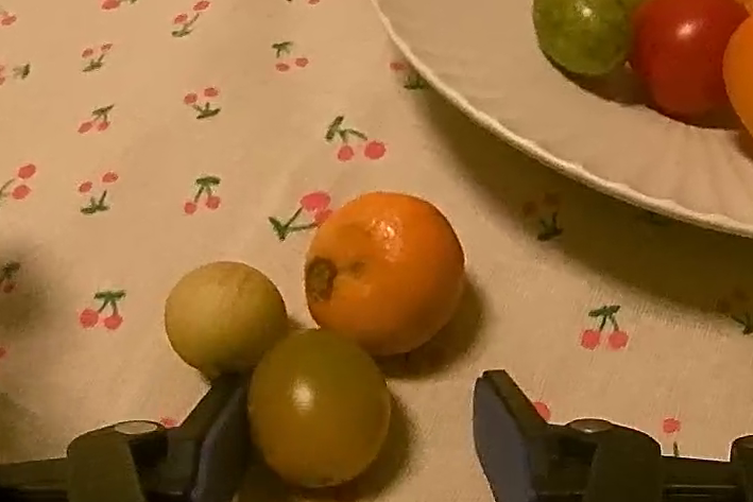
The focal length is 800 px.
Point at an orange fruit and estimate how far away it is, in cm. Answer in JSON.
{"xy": [381, 272], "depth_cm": 16.1}
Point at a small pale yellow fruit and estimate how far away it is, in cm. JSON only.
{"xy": [222, 314], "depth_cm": 15.2}
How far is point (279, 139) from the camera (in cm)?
22.0
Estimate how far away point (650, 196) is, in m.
0.15
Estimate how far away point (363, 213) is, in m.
0.17
